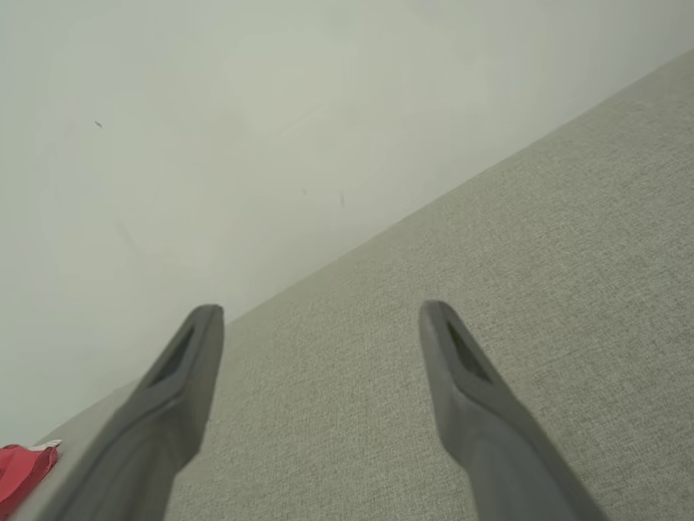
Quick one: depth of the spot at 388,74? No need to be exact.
Approx. 56 cm.

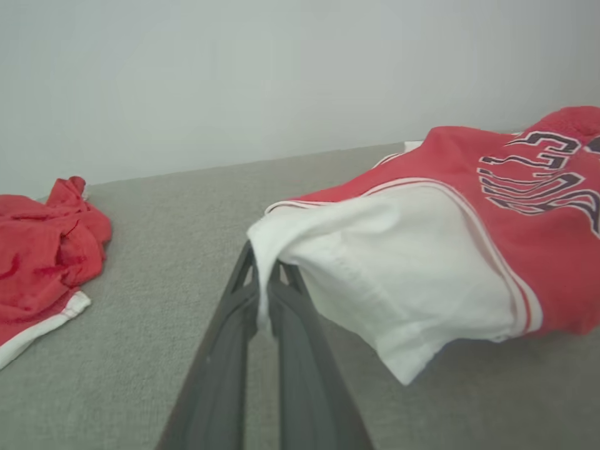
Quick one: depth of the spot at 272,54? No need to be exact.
Approx. 51 cm.

